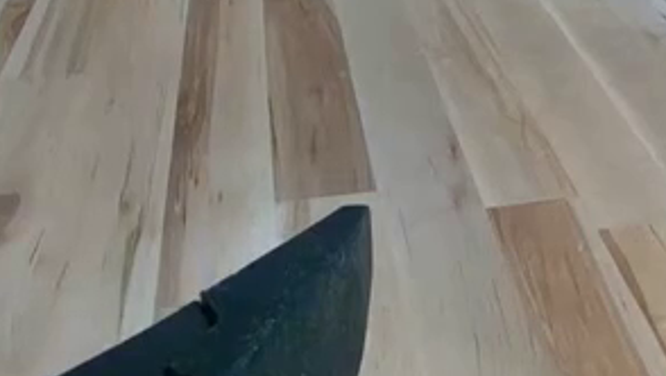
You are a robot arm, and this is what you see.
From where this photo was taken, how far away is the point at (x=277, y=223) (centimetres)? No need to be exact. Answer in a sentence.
Its depth is about 32 cm.
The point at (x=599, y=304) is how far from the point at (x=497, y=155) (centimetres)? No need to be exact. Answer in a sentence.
That's roughly 10 cm.
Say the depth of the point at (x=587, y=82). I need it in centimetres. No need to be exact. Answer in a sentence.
The depth is 39 cm.
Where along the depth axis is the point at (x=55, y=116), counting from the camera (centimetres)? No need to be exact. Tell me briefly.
Estimated at 38 cm.
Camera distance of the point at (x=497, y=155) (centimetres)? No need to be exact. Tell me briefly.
Estimated at 34 cm.
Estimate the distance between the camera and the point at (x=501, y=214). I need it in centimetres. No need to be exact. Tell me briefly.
Close to 31 cm.
